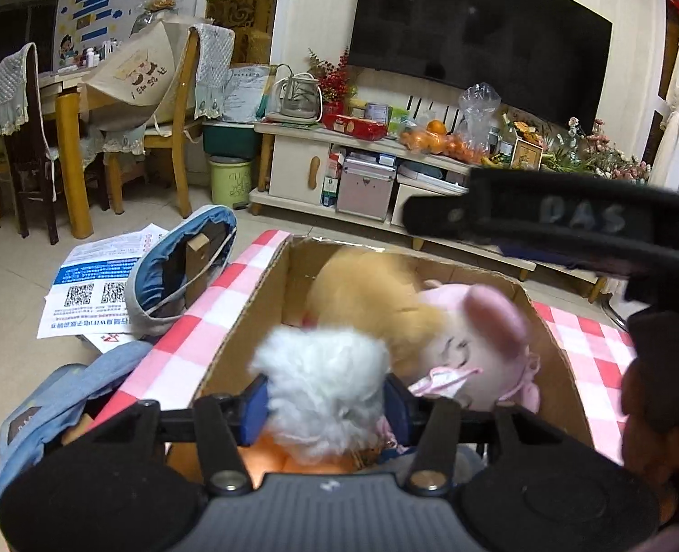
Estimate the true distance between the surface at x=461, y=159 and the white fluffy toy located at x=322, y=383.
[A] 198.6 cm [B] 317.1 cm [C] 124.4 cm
C
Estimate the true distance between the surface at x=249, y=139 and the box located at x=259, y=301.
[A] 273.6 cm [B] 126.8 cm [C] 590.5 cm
B
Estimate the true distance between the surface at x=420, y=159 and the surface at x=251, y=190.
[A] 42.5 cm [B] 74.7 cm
B
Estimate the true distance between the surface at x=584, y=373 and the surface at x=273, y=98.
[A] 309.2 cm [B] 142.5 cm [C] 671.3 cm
B
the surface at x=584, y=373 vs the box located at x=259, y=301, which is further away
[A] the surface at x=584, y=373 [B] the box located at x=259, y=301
A
